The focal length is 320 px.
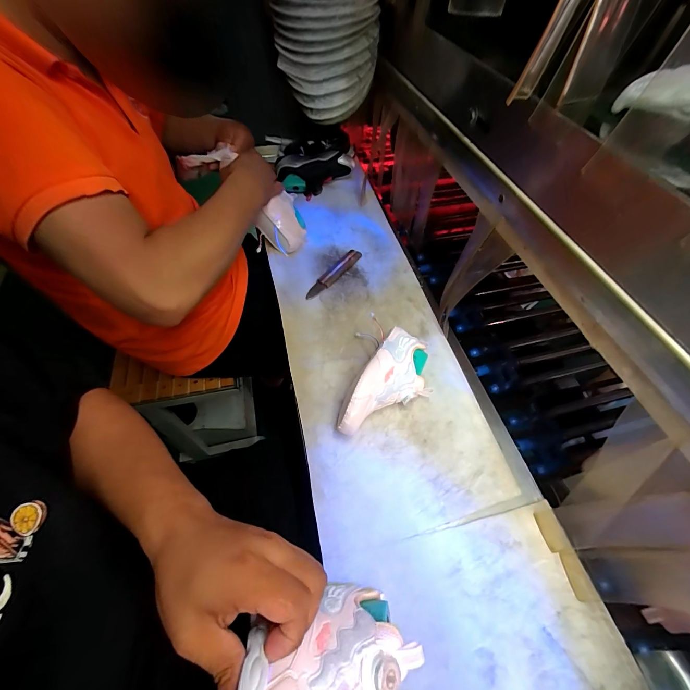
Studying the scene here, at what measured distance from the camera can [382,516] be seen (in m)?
0.391

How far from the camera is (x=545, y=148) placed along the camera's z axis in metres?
0.339

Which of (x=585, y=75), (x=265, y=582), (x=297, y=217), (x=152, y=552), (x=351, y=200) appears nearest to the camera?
(x=265, y=582)

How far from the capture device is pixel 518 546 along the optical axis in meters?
0.377

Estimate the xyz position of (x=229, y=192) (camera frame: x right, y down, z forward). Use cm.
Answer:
(-15.4, -20.3, 41.9)

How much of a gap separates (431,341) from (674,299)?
321 millimetres

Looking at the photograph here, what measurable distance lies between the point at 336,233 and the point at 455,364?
406mm

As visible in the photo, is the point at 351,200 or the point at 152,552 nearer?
the point at 152,552

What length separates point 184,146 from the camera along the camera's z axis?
0.653 meters

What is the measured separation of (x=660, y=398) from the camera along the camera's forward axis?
271mm

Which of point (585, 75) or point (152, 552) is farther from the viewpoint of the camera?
point (585, 75)

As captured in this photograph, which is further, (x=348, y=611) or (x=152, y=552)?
(x=348, y=611)

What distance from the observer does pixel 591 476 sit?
35.5cm

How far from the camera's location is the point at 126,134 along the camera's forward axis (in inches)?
17.87

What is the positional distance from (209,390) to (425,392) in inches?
20.86

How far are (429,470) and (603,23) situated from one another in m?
0.481

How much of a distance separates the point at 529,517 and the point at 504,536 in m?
0.042

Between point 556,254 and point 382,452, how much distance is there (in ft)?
1.055

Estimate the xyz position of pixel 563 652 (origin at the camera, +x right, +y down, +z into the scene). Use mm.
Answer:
(225, 317, 325)

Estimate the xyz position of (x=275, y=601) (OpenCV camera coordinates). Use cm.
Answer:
(-4.7, 17.5, 21.5)

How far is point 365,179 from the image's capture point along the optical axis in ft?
2.581

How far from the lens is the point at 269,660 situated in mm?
217

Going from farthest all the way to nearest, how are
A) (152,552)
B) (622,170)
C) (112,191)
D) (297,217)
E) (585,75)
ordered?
(297,217) > (112,191) > (585,75) > (622,170) > (152,552)
